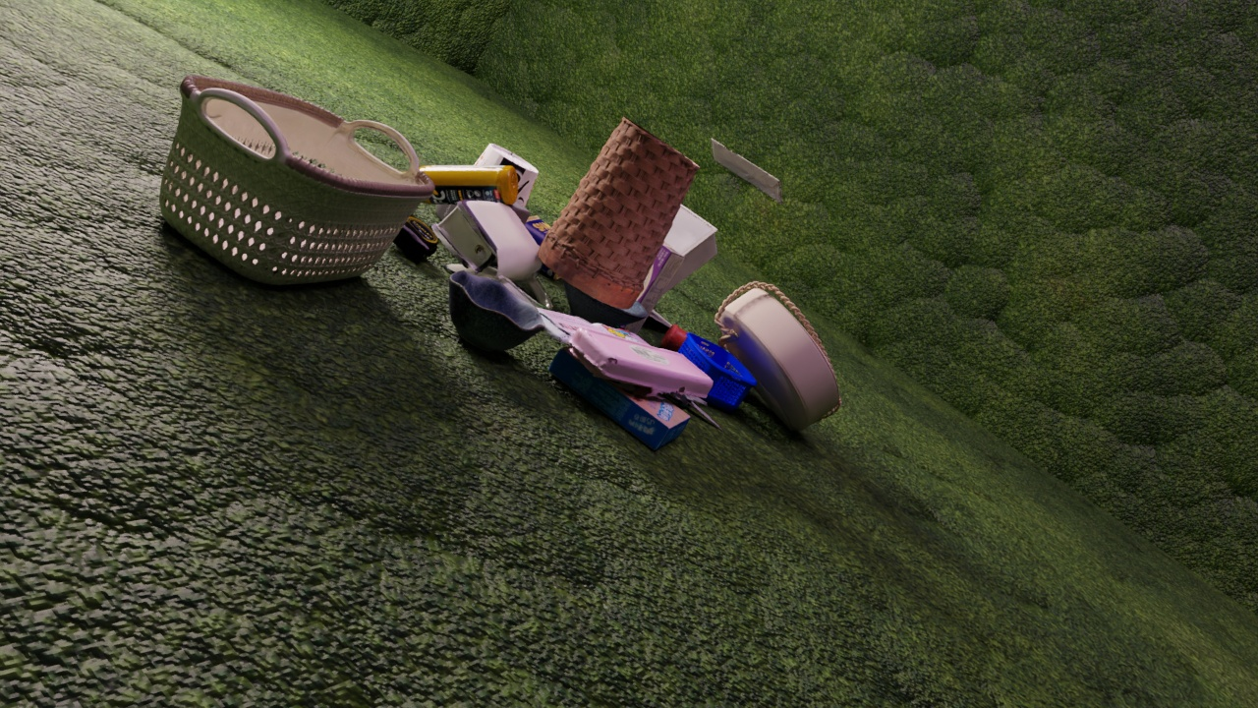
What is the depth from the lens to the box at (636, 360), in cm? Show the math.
Opposite edges: (543, 321), (713, 383)
True size across the line of sight ≈ 20.8 cm
Size in pixels = √((713 - 543)² + (383 - 321)²) = 181 px
Focal length ≈ 900 px
Distance = focal length · true size / size in pixels = 900 · 20.8 / 181 = 103.4 cm
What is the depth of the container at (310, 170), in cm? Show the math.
Opposite edges: (178, 118), (432, 192)
True size across the line of sight ≈ 24.8 cm
Size in pixels = √((432 - 178)² + (192 - 118)²) = 265 px
Distance = focal length · true size / size in pixels = 900 · 24.8 / 265 = 84.2 cm
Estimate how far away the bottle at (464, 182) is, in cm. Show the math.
Opposite edges: (421, 173), (518, 173)
True size across the line of sight ≈ 13.4 cm
Size in pixels = 518 - 421 = 97 px
Distance = focal length · true size / size in pixels = 900 · 13.4 / 97 = 124.3 cm
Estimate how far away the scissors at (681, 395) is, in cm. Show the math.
Opposite edges: (616, 382), (721, 427)
True size across the line of sight ≈ 14.7 cm
Size in pixels = √((721 - 616)² + (427 - 382)²) = 114 px
Distance = focal length · true size / size in pixels = 900 · 14.7 / 114 = 116.1 cm
